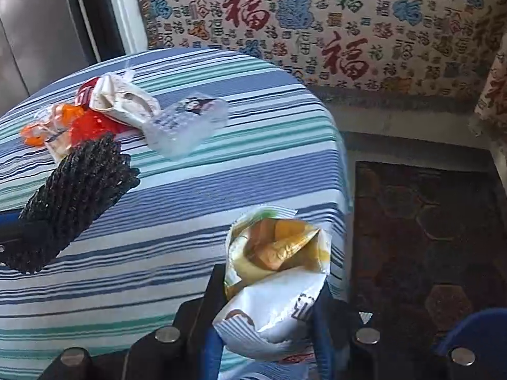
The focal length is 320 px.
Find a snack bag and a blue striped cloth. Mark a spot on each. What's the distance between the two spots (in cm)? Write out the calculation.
Snack bag: pixel (276, 255), depth ≈ 10.7 cm
Blue striped cloth: pixel (146, 257), depth ≈ 24.5 cm
Difference across the image ≈ 10.8 cm
Depth difference = 24.5 - 10.7 = 13.8 cm
Distance = sqrt(difference across the image^2 + depth difference^2) = sqrt(10.8^2 + 13.8^2) = 17.5 cm
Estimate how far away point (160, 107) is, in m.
0.412
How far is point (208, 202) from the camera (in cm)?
28.4
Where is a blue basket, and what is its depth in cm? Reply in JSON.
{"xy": [504, 337], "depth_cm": 37.7}
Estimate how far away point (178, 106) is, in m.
0.349
